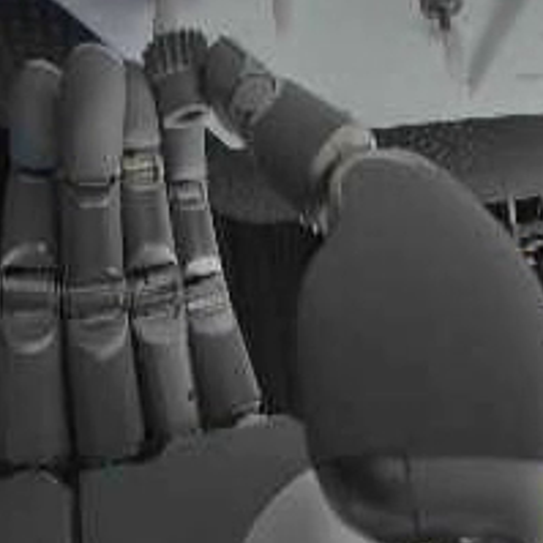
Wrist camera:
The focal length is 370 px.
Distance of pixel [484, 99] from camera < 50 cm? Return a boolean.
True

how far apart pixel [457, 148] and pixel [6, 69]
33.0 cm

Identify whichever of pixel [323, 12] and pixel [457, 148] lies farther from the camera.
Pixel [457, 148]

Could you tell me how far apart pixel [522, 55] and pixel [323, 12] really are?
9.4 cm

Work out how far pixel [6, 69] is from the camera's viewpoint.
14.1 cm

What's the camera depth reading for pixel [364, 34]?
13.4 cm

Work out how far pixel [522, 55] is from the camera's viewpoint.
13.0 cm

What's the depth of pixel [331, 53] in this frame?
14.8 cm

